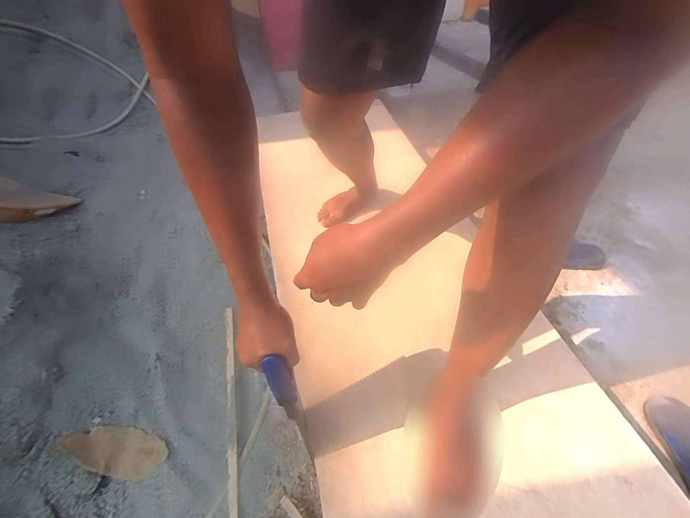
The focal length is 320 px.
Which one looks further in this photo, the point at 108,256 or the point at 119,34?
the point at 119,34

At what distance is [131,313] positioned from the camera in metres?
0.95

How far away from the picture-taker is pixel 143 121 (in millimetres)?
1551

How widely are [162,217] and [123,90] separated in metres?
0.83

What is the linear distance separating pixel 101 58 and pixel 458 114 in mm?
1727

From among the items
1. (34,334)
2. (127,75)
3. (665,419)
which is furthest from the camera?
(127,75)

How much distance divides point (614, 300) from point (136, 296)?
138.4cm

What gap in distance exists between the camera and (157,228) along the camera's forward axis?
3.891 feet

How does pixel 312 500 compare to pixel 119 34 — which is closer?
pixel 312 500

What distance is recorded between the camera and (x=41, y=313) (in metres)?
0.80

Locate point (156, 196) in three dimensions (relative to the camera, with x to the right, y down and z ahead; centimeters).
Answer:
(-78.8, -26.1, 132.4)

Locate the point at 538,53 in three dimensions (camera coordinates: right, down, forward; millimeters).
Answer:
(157, -167, 258)

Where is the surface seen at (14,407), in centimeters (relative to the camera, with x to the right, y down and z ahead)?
(-75.1, 33.7, 72.0)

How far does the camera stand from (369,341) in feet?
2.41

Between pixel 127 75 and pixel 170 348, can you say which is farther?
pixel 127 75

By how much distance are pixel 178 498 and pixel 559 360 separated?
917 millimetres

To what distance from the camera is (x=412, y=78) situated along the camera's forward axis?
0.55m

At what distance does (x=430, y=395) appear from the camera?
0.64 m

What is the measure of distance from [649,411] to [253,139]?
923mm

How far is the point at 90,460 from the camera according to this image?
2.422 feet

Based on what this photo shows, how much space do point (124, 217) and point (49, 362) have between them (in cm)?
59.6

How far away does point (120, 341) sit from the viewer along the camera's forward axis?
2.937 feet

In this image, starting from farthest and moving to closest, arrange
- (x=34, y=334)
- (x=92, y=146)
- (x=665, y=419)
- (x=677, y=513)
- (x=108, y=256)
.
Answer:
1. (x=92, y=146)
2. (x=108, y=256)
3. (x=34, y=334)
4. (x=665, y=419)
5. (x=677, y=513)
